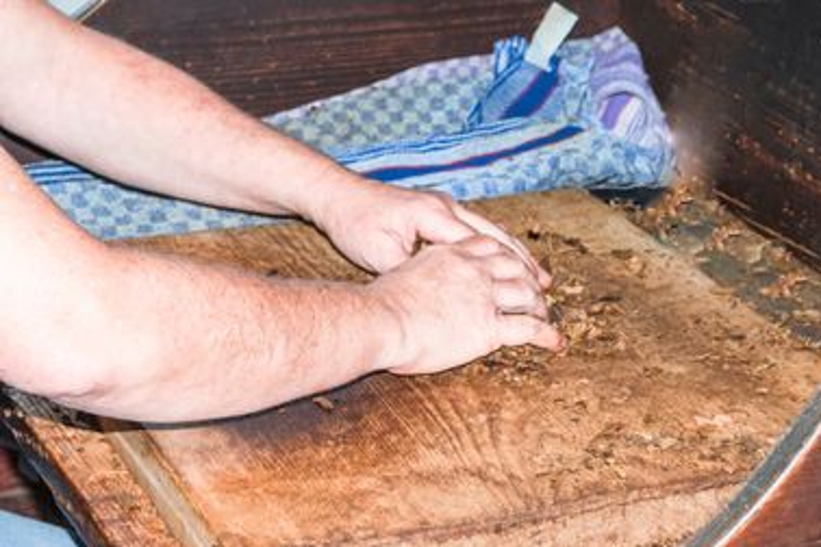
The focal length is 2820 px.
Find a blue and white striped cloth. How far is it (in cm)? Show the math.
Location: (441, 137)
Edges: (55, 198), (654, 98)
Apparent span = sqrt((654 - 55)^2 + (198 - 98)^2) = 607 px
Actual span: about 47.2 cm
Depth = focal length * actual span / apparent span = 2820 * 47.2 / 607 = 219.3 cm
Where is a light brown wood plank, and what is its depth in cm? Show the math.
Location: (483, 428)
Edges: (163, 513), (809, 350)
Apparent span = sqrt((809 - 163)^2 + (513 - 350)^2) = 666 px
Actual span: about 40.0 cm
Depth = focal length * actual span / apparent span = 2820 * 40.0 / 666 = 169.4 cm
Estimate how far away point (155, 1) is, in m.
2.11
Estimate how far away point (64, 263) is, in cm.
152.7
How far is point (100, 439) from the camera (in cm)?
174.2
